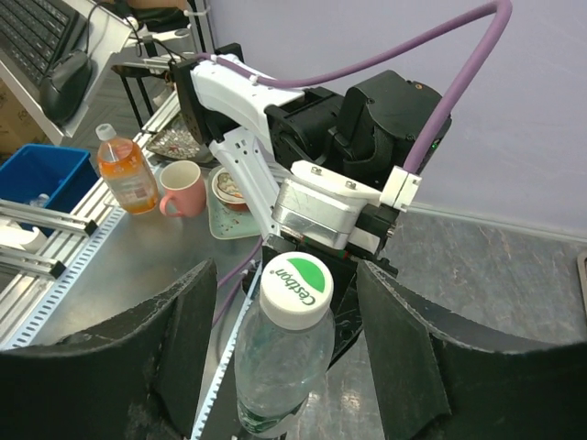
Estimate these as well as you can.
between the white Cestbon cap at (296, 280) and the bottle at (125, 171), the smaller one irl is the white Cestbon cap.
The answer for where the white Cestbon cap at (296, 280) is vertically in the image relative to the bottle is down.
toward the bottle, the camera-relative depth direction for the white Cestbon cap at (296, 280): farther
